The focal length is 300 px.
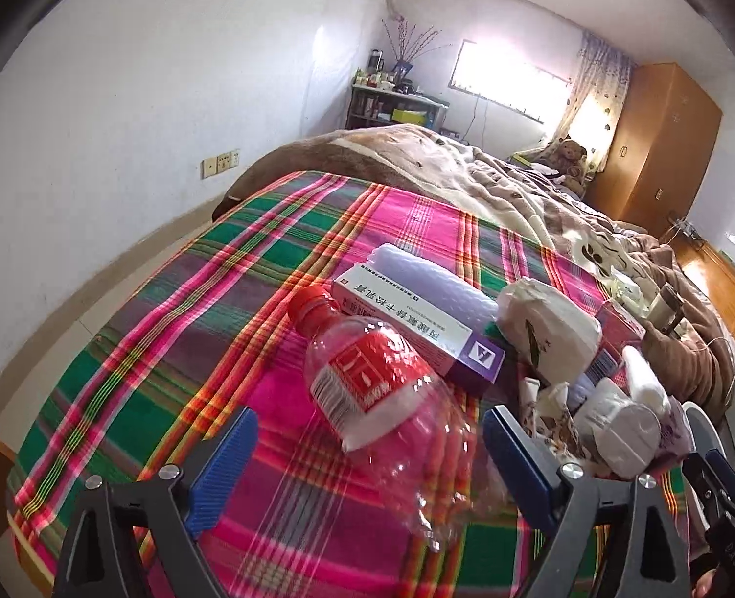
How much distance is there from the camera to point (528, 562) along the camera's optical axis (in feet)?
0.332

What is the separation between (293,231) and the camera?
0.296 metres

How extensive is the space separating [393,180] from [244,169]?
109.6cm

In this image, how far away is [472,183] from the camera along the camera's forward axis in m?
0.813

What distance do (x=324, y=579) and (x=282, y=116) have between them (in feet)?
5.926

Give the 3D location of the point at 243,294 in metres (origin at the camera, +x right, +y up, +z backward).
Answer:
(-0.095, 0.005, -0.218)

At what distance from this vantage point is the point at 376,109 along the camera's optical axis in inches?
81.76

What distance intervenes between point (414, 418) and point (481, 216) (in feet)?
1.999

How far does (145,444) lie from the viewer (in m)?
0.115

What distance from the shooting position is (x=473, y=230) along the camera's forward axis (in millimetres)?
394

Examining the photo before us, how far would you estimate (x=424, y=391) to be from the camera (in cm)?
11.9

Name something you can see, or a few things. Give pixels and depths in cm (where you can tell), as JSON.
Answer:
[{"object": "empty clear plastic bottle", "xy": [376, 393]}, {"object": "plaid cloth", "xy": [155, 324], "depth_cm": 17.5}]

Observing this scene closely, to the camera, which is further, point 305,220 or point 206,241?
point 305,220

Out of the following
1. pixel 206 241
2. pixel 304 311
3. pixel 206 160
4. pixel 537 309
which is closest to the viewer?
pixel 304 311

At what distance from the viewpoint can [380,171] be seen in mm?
591

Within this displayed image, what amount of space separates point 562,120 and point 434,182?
2.136m

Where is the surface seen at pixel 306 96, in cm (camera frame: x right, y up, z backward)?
(-37.3, 124.1, -150.5)

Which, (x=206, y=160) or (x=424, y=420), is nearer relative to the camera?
(x=424, y=420)
